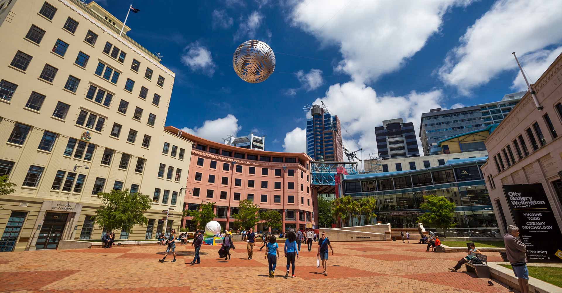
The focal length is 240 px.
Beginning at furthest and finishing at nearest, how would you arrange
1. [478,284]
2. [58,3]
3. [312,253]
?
[58,3], [312,253], [478,284]

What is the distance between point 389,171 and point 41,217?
66700mm

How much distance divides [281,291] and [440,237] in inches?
1278

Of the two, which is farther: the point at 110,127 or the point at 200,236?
the point at 110,127

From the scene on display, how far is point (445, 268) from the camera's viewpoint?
11562mm

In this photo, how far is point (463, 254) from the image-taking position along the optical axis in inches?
682

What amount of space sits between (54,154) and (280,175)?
38.6 meters

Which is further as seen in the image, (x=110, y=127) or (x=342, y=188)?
(x=342, y=188)

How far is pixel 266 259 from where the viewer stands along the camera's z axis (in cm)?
1689

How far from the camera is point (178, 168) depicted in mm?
35656

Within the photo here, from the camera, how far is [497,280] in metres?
9.01

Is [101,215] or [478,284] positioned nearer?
[478,284]

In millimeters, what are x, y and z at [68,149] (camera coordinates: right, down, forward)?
(-20862, 302, 23422)

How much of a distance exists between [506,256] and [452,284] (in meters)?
5.75

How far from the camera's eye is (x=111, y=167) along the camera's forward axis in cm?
2666

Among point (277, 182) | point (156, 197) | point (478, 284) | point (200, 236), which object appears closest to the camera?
point (478, 284)

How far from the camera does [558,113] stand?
14.4 m

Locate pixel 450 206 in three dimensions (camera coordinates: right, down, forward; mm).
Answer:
(23904, 8450, 33656)

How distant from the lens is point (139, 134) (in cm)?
3028

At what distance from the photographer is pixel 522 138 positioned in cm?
1936

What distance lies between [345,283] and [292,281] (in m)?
1.95

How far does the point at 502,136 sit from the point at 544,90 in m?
8.52

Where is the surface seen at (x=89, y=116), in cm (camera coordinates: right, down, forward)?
(-2050, -321, 2547)
